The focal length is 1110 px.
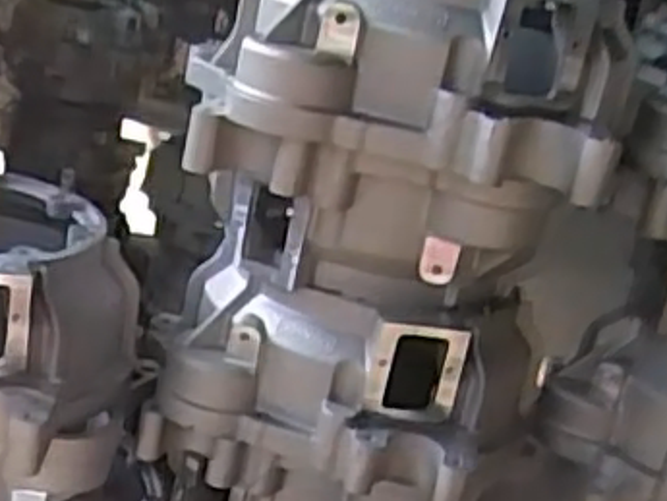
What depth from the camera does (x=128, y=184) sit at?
2.79m

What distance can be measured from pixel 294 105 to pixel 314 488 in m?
0.33

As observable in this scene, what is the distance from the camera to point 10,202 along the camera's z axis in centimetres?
100.0

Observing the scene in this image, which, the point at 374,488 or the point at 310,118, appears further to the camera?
the point at 374,488

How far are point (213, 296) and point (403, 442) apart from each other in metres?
0.22

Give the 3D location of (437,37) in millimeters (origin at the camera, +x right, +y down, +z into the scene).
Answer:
(69, -142, 777)

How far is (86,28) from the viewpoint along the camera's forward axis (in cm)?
246.8

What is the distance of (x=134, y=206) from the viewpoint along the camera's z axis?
2.79 meters

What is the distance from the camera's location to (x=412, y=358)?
85.8 centimetres

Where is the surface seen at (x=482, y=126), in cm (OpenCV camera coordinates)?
(9.6, -7.9, 74.4)

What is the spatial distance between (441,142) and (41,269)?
305 millimetres

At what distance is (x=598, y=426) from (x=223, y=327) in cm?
33.7

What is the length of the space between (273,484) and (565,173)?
345 mm

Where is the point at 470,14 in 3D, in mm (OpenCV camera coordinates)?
(92, -158, 785)

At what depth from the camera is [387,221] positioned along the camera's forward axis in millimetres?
827

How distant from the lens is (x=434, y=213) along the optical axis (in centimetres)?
81.6

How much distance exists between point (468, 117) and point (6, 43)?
5.989 ft

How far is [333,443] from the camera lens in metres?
0.85

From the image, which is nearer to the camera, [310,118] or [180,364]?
[310,118]

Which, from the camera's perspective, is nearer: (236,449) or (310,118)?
(310,118)

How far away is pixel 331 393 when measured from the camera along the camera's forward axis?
0.86 meters
